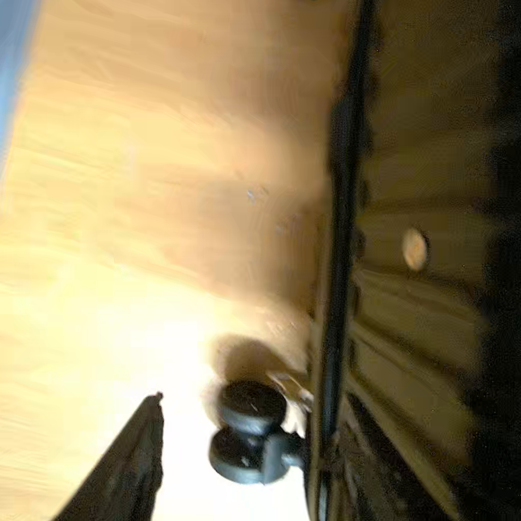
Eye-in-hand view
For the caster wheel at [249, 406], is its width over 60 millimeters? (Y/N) N
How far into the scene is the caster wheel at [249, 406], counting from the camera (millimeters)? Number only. 240
